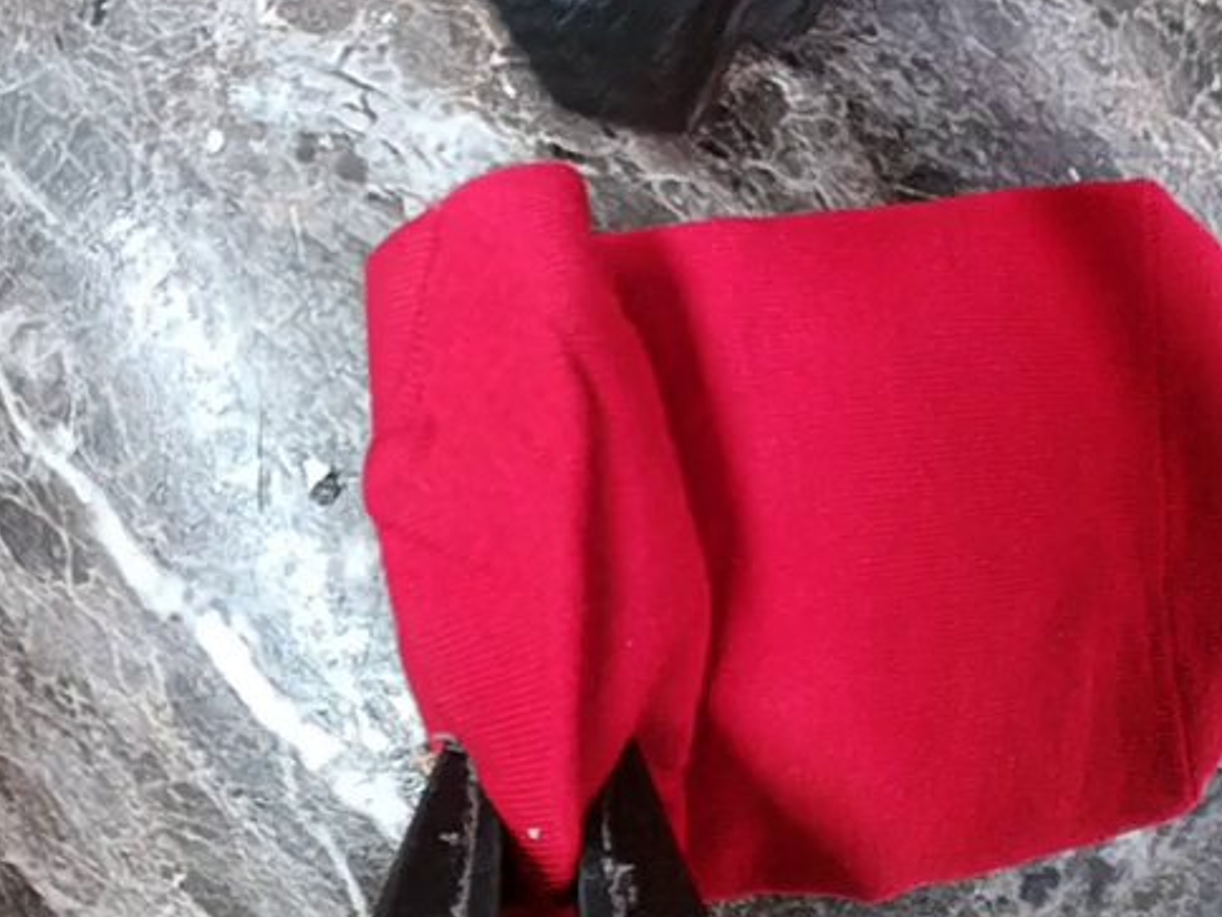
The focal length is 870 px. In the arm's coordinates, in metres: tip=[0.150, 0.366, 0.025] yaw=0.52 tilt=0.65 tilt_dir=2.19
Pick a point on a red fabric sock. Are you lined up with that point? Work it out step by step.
Red fabric sock: at (879, 514)
Spot straight below the gripper: (537, 785)
Gap right in the picture: about 0.037 m
Gap up in the picture: about 0.026 m
Picture right, in the arm's axes = (cos(yaw), sin(yaw)) = (cos(0.52), sin(0.52)) = (0.868, 0.497)
Picture up, in the arm's axes = (-sin(yaw), cos(yaw)) = (-0.497, 0.868)
Move = gap right * picture right + gap up * picture up = 0.037 * (0.868, 0.497) + 0.026 * (-0.497, 0.868) = (0.019, 0.041) m
New position = tip + move = (0.150, 0.366) + (0.019, 0.041) = (0.169, 0.407) m
Distance to move = sqrt(0.019^2 + 0.041^2) = 0.045 m
Lined up (within 0.02 m)? 0.045 >= 0.02, so no
